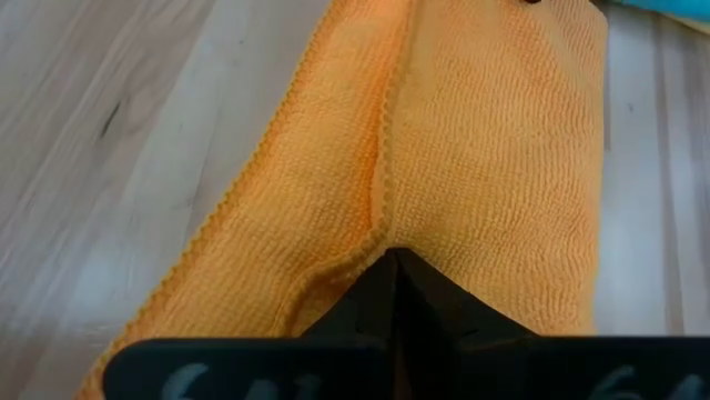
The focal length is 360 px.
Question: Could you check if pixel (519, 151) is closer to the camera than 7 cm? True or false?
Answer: false

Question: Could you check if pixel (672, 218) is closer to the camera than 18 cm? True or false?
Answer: true

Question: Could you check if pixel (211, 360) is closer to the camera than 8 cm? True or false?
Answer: true

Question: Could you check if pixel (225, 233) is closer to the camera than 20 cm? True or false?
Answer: true

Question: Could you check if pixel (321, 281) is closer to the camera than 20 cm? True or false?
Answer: true

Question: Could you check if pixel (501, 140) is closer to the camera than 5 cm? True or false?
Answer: false

